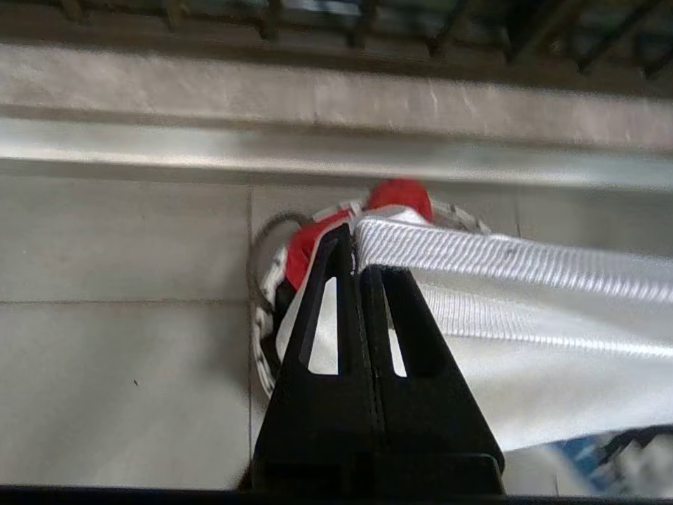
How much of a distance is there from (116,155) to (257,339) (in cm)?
49.5

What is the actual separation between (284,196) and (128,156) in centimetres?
31.2

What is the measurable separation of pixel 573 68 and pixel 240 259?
67.9 centimetres

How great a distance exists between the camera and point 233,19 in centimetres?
64.8

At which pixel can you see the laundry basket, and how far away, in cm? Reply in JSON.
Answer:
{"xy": [264, 315], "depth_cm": 56.7}

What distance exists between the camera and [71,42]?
0.62 metres

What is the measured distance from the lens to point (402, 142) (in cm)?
78.9

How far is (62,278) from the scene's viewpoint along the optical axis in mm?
824

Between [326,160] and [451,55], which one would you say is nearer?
[451,55]

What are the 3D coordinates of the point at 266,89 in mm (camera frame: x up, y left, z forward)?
(251, 110, 696)

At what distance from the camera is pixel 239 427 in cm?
82.6

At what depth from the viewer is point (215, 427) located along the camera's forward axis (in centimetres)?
81.7

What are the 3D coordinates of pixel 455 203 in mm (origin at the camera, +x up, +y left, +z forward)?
(108, -262, 1028)

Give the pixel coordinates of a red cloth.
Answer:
(399, 196)

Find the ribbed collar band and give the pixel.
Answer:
(407, 245)

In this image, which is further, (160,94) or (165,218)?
(165,218)

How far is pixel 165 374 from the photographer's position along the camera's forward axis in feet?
2.69

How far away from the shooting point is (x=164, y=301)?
0.85m

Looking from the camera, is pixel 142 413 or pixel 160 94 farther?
pixel 142 413

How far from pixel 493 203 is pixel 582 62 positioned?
1.174ft
